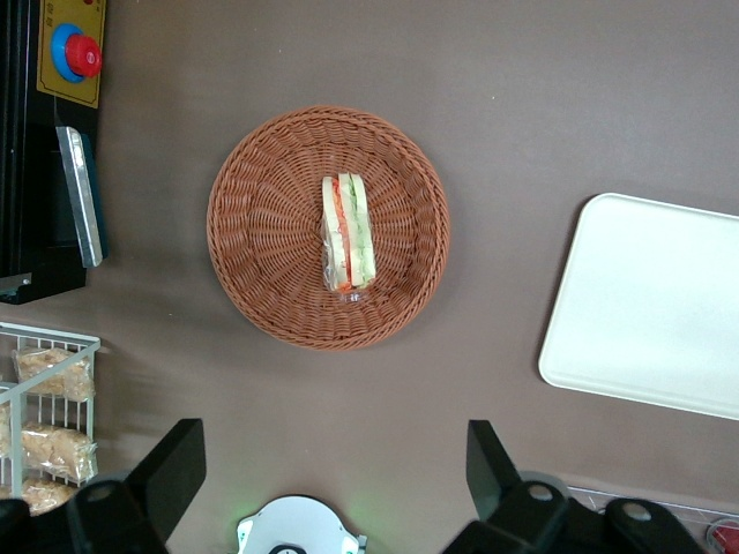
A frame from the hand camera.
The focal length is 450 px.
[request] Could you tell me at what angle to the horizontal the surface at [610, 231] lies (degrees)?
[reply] approx. 0 deg
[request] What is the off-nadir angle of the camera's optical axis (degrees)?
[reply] approx. 12 deg
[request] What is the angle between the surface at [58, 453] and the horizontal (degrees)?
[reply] approx. 9 deg
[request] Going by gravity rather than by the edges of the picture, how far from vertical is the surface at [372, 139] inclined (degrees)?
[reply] approx. 32 deg
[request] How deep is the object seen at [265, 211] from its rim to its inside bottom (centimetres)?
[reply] approx. 4.7 cm
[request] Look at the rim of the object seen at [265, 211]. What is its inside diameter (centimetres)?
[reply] approx. 27.6 cm
